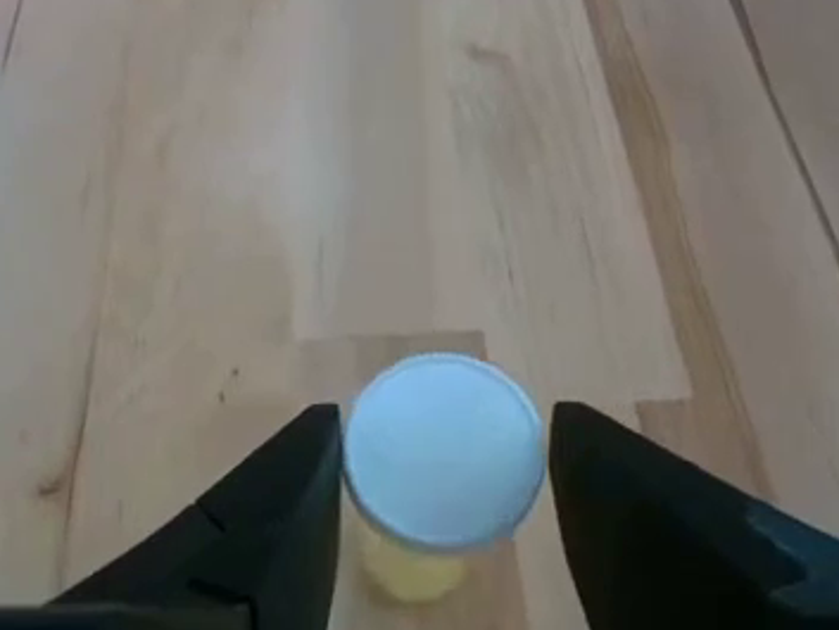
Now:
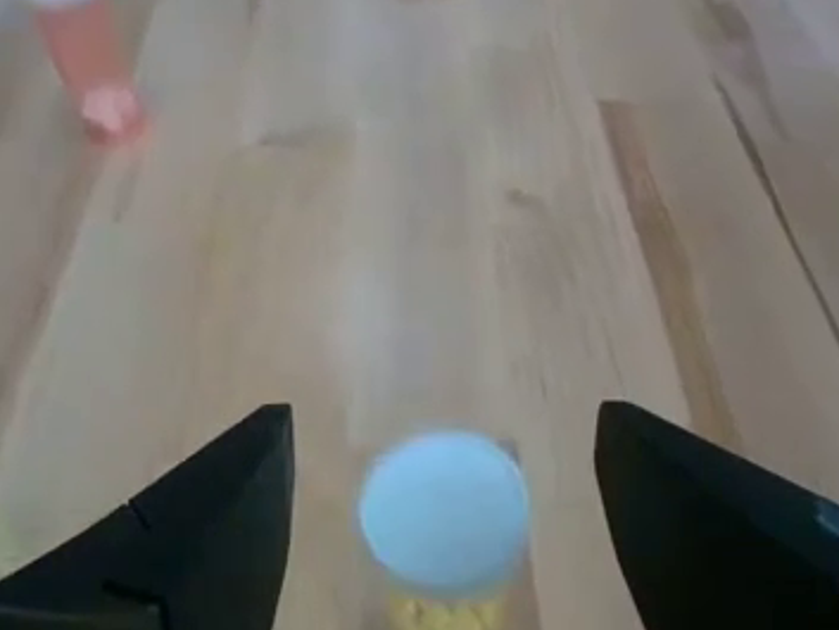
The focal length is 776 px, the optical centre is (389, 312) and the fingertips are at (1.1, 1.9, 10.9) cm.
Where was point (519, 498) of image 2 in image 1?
[529, 438]
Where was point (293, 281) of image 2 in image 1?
[223, 152]
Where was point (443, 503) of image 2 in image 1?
[438, 449]
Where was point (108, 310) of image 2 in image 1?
[1, 185]
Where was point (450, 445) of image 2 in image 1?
[442, 374]
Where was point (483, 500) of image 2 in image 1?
[484, 447]
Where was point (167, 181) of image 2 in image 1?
[62, 23]
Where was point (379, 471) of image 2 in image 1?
[360, 403]
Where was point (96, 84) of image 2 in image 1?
out of view
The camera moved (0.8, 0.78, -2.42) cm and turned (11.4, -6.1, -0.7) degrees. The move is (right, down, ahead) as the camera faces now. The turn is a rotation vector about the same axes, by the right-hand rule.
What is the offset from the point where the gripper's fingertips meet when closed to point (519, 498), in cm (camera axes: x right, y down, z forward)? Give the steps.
In image 1: (529, 438)
Lens distortion: small
With the camera's turn undone = (529, 438) rotated by (-11.4, 6.1, 0.7) degrees = (624, 612)
Shift in y = 612 − 498 = 114 px
Pixels from centre = 612 − 312 = 300 px
Depth = (focal length × move down − pixels from centre × move ahead) / shift = (776 × 0.78 − 300 × (-2.42)) / 114 = (605.28 − (-726)) / 114 = 1331.28 / 114 = 11.7 cm
Right of the camera = (x − centre x) × depth / focal length = (519 − 389) × 11.7 / 776 = 2.0 cm
Down from the camera = (y − centre y) × depth / focal length = (498 − 312) × 11.7 / 776 = 2.8 cm
From the fingertips = (right, down, depth) − fingertips = (2.0, 2.8, 11.7) − (1.1, 1.9, 10.9) = (0.9, 0.9, 0.8) cm
Between the fingers? maybe
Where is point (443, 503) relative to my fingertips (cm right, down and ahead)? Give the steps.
In image 1: (438, 449)
Lens distortion: small
With the camera's turn undone = (438, 449) rotated by (-11.4, 6.1, 0.7) degrees = (525, 621)
Shift in y = 621 − 503 = 118 px
Pixels from centre = 621 − 312 = 309 px
Depth = (focal length × move down − pixels from centre × move ahead) / shift = (776 × 0.78 − 309 × (-2.42)) / 118 = (605.28 − (-747.78)) / 118 = 1353.06 / 118 = 11.5 cm
Right of the camera = (x − centre x) × depth / focal length = (443 − 389) × 11.5 / 776 = 0.8 cm
Down from the camera = (y − centre y) × depth / focal length = (503 − 312) × 11.5 / 776 = 2.8 cm
From the fingertips = (right, down, depth) − fingertips = (0.8, 2.8, 11.5) − (1.1, 1.9, 10.9) = (-0.3, 0.9, 0.6) cm
Between the fingers? maybe
